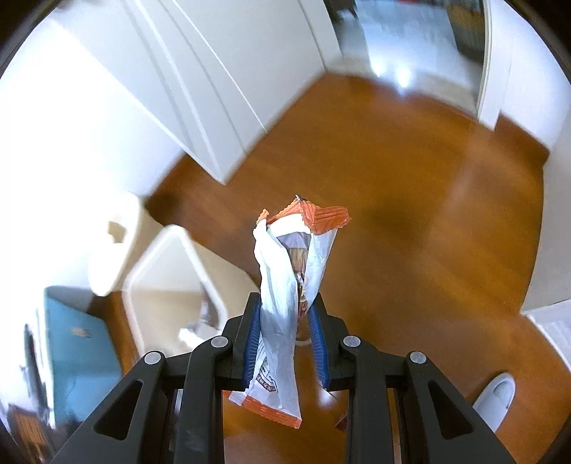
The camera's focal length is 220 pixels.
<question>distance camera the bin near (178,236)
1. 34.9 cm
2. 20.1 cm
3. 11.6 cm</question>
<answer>1</answer>
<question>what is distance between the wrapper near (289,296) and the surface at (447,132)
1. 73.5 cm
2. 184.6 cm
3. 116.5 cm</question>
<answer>1</answer>
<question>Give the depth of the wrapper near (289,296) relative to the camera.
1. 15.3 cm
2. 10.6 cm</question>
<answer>2</answer>
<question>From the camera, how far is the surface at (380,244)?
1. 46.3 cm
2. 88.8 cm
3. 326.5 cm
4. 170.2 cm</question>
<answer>1</answer>
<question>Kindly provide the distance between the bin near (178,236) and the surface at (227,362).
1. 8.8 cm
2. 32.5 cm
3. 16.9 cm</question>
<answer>2</answer>
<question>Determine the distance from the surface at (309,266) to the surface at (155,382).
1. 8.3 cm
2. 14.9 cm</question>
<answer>1</answer>
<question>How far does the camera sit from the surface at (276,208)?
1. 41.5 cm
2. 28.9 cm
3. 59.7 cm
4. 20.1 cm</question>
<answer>3</answer>
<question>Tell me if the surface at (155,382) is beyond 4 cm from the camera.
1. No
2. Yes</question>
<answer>2</answer>
